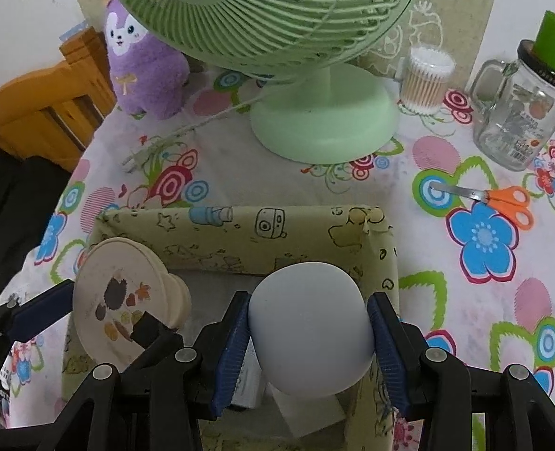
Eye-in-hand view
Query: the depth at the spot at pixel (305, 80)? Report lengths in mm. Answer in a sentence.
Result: Looking through the camera, the spot at pixel (305, 80) is about 272 millimetres away.
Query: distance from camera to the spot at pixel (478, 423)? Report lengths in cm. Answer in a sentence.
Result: In camera coordinates, the spot at pixel (478, 423) has a depth of 15 centimetres.
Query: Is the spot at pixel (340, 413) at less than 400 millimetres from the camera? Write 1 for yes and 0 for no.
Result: 1
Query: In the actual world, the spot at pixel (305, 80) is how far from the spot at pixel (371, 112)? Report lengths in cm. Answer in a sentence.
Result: A string stretched from the spot at pixel (305, 80) to the spot at pixel (371, 112) would measure 8 centimetres.
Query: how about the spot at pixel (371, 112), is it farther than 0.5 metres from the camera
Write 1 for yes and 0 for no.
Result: 0
